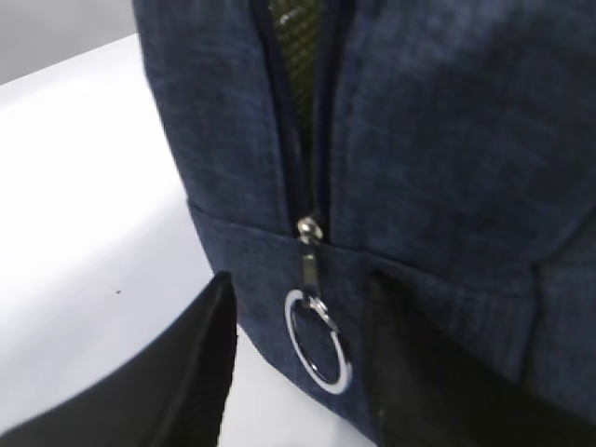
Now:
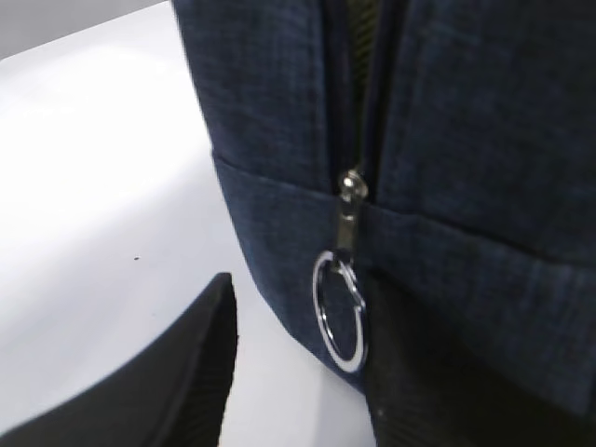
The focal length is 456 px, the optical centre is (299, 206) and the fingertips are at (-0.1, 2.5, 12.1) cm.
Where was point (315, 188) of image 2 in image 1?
[278, 232]
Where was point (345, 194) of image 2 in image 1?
[304, 236]
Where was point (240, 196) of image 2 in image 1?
[214, 239]
